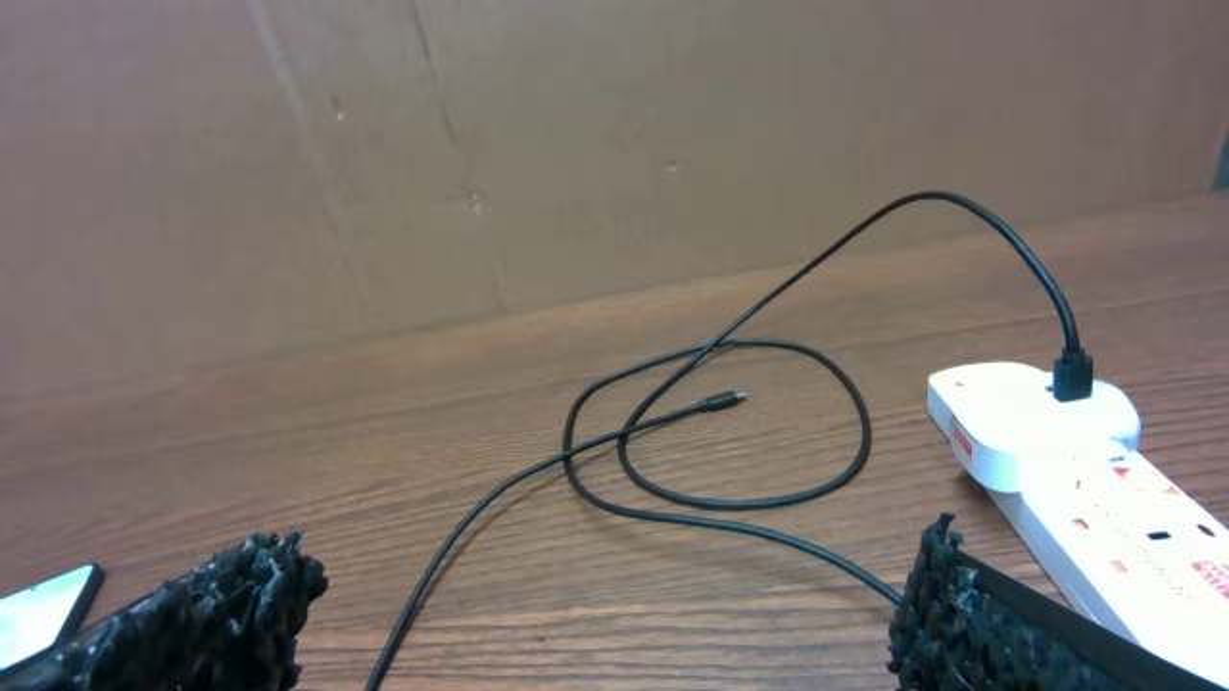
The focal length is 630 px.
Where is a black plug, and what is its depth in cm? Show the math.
Location: (1072, 365)
Endpoints: (1072, 352), (1072, 400)
Apparent size = 400 − 352 = 48 px
True size ≈ 2.2 cm
Distance = focal length × true size ÷ apparent size = 630 × 2.2 ÷ 48 = 28.9 cm
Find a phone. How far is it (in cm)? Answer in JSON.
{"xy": [45, 611], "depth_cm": 37.1}
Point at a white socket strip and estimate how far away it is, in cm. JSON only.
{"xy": [1128, 544], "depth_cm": 24.3}
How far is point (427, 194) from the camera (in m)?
0.600
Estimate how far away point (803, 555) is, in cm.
30.2
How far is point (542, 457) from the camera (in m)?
0.416
